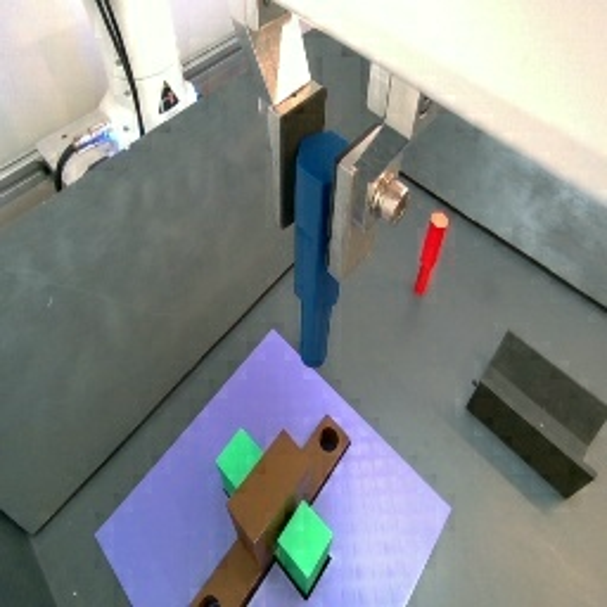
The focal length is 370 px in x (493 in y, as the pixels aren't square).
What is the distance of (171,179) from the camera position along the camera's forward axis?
1.479ft

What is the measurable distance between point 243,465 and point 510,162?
0.527m

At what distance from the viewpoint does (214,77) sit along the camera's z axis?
961 mm

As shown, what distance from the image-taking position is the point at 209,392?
458mm

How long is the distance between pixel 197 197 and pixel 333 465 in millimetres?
292

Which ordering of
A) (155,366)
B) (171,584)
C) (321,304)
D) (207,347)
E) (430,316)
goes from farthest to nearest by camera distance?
(430,316) → (207,347) → (155,366) → (171,584) → (321,304)

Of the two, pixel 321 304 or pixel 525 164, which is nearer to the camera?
pixel 321 304

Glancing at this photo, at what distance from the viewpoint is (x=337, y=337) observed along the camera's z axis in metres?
0.494

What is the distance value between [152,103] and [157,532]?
451 millimetres

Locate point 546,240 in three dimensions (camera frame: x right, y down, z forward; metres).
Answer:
(0.369, -0.073, 0.542)

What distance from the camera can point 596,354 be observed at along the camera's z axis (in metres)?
0.479

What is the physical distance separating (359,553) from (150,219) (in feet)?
1.145

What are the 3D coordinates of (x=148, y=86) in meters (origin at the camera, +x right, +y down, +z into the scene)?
(-0.217, -0.242, 0.540)

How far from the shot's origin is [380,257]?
563 millimetres

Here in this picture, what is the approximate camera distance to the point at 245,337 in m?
0.495

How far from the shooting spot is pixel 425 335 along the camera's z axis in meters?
0.496

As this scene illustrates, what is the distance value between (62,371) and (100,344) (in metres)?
0.041

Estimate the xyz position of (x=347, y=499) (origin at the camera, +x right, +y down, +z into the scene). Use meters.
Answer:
(0.047, 0.134, 0.343)

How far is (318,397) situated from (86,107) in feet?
2.300

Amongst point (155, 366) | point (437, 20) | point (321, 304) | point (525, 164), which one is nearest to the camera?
point (437, 20)

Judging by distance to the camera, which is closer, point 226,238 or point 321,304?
point 321,304

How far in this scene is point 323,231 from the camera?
5.74 inches
